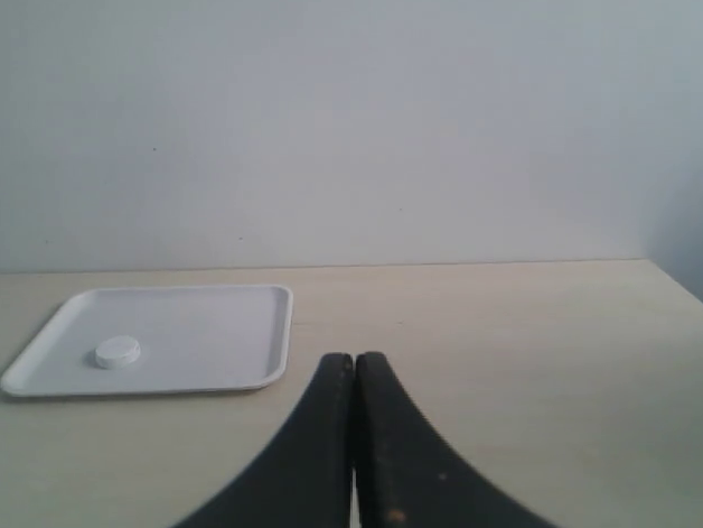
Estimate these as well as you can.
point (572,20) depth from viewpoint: 613 millimetres
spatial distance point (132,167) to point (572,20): 542 millimetres
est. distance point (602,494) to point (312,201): 450 millimetres
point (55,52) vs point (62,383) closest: point (62,383)
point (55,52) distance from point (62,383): 363 millimetres
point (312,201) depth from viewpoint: 707 millimetres
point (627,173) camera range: 703 millimetres
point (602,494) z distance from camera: 410 millimetres
